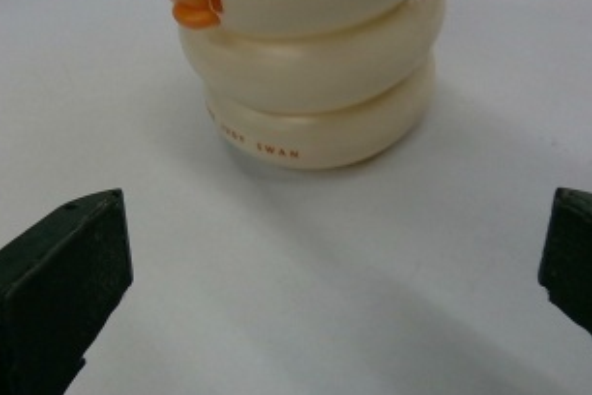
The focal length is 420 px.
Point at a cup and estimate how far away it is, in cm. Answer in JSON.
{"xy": [312, 57], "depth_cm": 13.1}
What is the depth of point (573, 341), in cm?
12.7
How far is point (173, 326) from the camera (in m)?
0.15
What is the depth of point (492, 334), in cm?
13.2
